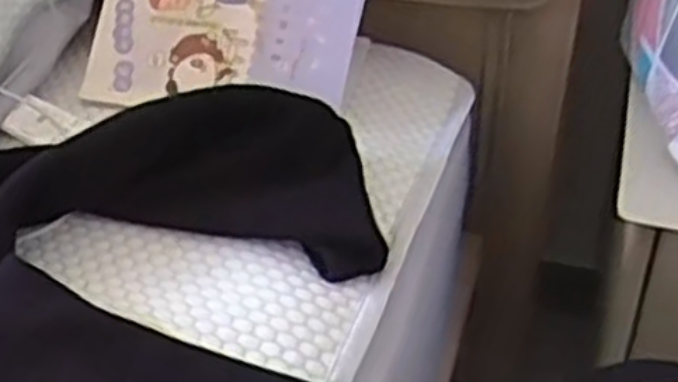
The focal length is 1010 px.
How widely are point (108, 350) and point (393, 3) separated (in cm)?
39.9

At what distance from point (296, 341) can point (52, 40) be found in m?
0.35

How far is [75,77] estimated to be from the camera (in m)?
0.80

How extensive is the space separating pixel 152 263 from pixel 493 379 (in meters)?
0.85

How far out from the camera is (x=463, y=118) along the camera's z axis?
0.76m

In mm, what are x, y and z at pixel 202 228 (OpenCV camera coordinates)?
(-87, 24, 638)

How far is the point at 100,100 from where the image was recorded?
0.75 m

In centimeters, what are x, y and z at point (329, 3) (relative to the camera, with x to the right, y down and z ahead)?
(-0.8, -13.9, 75.3)

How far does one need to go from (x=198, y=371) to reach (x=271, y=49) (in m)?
0.29

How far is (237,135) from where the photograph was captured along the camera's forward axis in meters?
0.64

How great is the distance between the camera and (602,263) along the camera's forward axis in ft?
4.05

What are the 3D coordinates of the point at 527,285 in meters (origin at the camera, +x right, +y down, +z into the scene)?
(0.221, 0.113, 1.274)

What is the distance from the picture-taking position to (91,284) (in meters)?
0.60

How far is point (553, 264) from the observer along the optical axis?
4.057 ft

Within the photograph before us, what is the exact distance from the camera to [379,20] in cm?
82.6

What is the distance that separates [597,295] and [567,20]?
0.56 meters

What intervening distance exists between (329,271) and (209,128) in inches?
4.61

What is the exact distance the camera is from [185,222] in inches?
25.19
